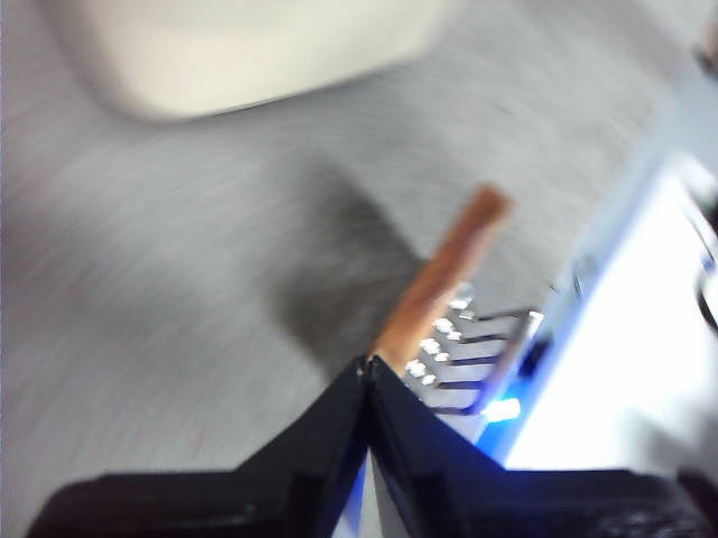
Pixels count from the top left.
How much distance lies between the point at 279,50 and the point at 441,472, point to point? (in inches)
They're about 11.0 in apart.

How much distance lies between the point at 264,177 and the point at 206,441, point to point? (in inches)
They're about 6.7 in apart.

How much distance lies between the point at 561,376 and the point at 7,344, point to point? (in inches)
They're about 14.1 in apart.

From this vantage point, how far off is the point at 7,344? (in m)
I'd say 0.266 m.

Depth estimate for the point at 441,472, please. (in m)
0.067 m or so.

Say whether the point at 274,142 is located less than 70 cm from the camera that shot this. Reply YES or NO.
YES

